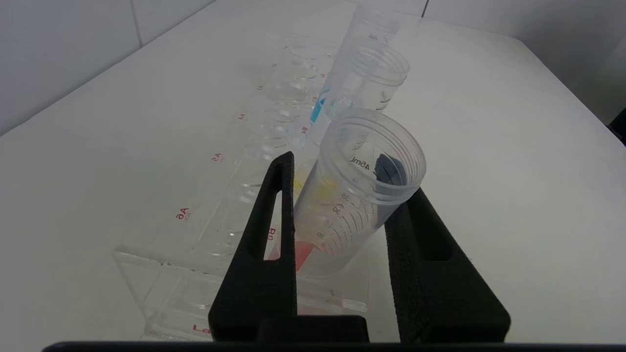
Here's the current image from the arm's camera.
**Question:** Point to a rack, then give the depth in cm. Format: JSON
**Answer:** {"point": [206, 234], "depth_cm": 20.5}

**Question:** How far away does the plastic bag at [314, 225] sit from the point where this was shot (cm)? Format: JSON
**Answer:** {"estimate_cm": null}

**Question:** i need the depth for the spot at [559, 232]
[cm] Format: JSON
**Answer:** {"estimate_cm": 25.8}

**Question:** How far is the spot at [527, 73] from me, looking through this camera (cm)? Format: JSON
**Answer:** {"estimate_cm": 52.6}

